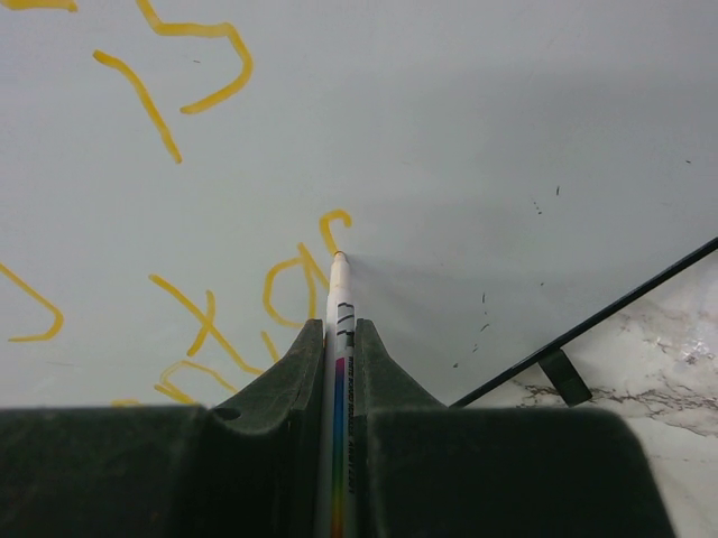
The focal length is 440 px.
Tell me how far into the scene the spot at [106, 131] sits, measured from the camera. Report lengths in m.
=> 0.156 m, roughly.
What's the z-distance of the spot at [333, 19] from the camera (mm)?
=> It's 143 mm away.
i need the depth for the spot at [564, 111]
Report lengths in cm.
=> Its depth is about 16.1 cm.
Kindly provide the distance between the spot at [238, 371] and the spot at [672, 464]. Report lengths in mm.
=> Roughly 212 mm in a straight line.
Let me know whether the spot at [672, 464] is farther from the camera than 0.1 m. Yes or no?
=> Yes.
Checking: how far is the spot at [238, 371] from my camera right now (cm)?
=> Somewhere near 21.4 cm.
